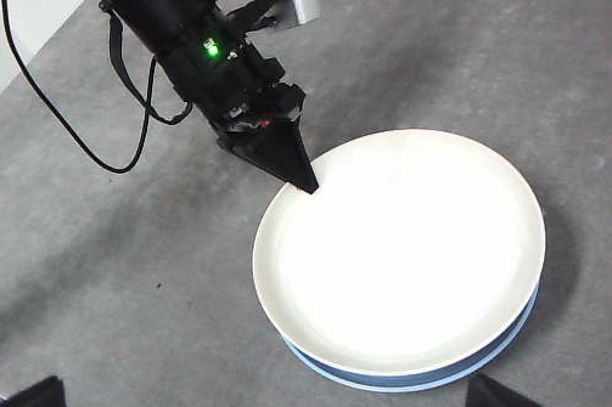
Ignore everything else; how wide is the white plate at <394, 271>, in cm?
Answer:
21.0
